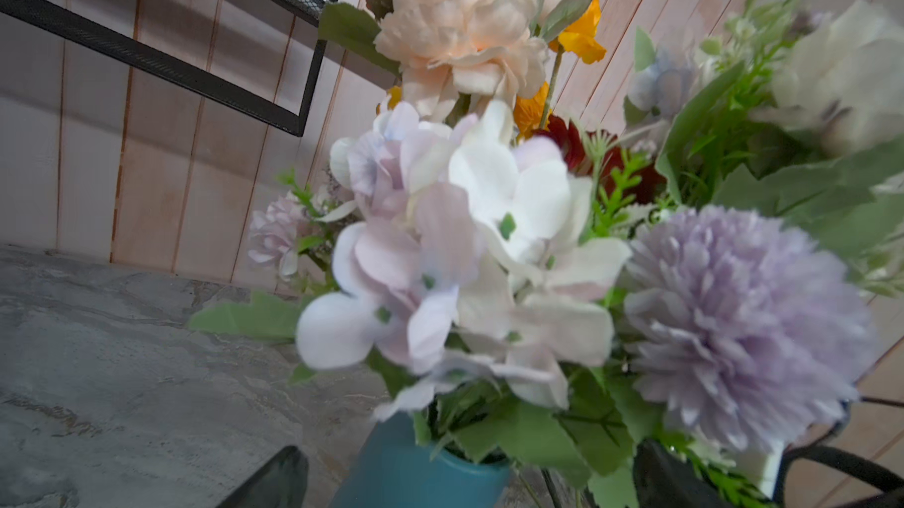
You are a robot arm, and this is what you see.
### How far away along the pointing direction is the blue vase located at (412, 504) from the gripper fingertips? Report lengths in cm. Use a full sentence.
Only counting the approach direction, the blue vase located at (412, 504) is forward of the fingertip plane by 2.8 cm.

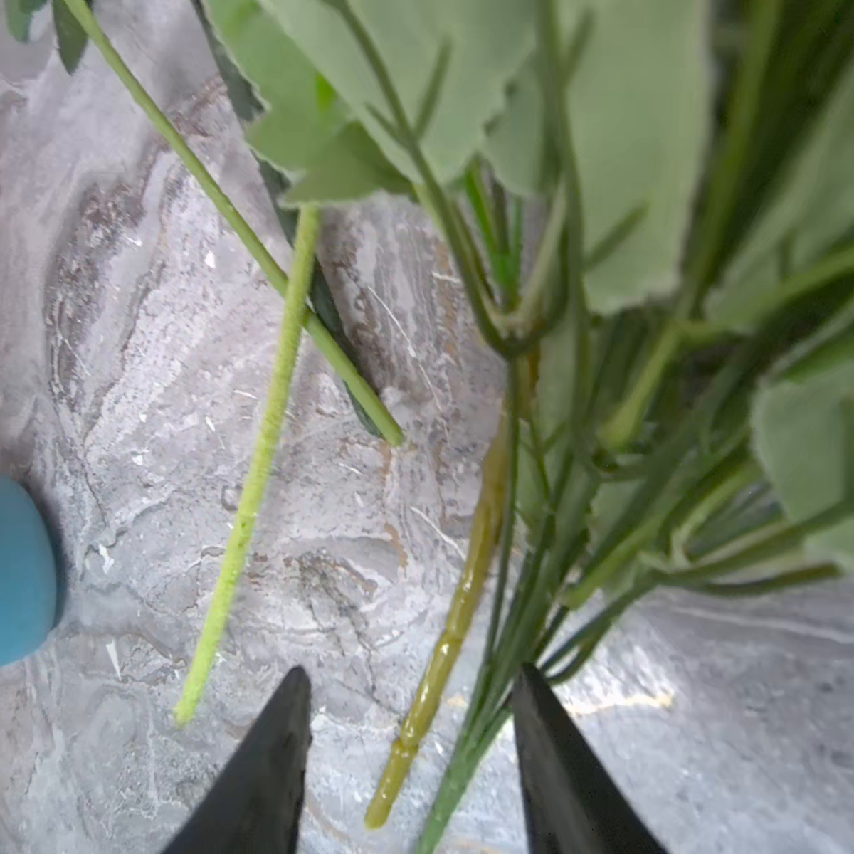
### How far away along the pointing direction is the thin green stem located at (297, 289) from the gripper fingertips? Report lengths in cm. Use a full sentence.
Only counting the approach direction, the thin green stem located at (297, 289) is forward of the fingertip plane by 7.4 cm.

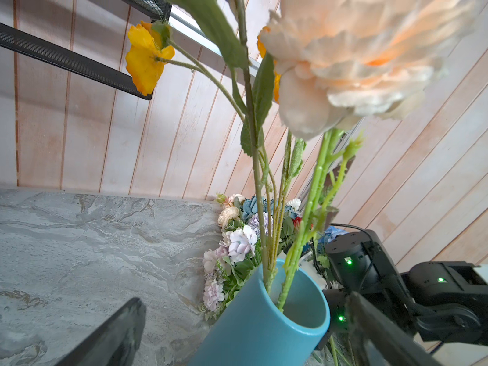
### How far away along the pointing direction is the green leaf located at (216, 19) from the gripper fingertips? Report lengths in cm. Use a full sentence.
Only counting the approach direction, the green leaf located at (216, 19) is forward of the fingertip plane by 5.6 cm.

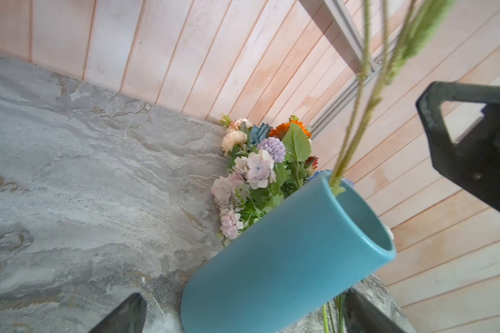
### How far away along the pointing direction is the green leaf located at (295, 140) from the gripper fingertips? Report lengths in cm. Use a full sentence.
Only counting the approach direction, the green leaf located at (295, 140) is forward of the fingertip plane by 41.4 cm.

